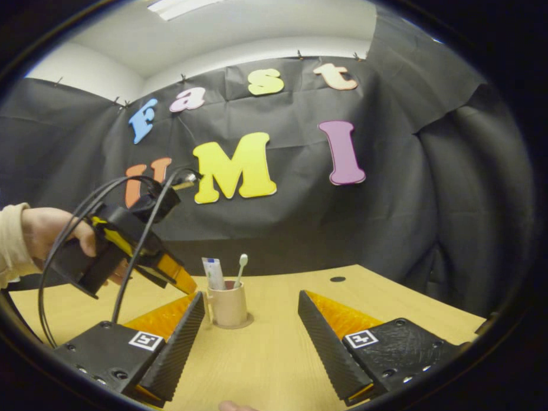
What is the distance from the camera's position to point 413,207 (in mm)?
605

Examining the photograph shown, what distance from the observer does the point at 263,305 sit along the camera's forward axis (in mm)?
405

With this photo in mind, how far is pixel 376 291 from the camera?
15.45 inches

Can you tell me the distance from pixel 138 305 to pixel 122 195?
2.521ft

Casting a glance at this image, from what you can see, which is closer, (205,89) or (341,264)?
(341,264)

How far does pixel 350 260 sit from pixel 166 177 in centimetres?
93.1

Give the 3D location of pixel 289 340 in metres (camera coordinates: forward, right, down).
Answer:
(0.244, 0.036, 0.261)

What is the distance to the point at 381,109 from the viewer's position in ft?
2.21

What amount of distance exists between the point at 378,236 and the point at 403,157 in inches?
15.44

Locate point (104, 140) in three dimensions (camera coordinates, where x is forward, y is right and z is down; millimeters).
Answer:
(883, -1228, -583)

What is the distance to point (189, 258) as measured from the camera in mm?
704

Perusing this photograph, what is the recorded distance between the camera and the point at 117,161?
87.8cm

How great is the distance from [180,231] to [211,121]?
0.64 metres

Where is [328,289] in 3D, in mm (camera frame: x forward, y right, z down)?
(468, 161, 263)

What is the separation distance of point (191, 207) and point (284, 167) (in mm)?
433

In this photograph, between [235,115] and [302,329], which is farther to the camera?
[235,115]

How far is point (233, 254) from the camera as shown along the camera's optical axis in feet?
2.29

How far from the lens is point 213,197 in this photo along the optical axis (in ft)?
2.47

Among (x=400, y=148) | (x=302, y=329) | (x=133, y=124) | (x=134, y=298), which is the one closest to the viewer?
(x=302, y=329)

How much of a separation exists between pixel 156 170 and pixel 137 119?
0.61 meters

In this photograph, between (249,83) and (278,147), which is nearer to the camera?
(278,147)

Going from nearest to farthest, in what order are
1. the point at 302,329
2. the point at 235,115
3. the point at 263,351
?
the point at 263,351 → the point at 302,329 → the point at 235,115

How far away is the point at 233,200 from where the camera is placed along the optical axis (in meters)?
0.74
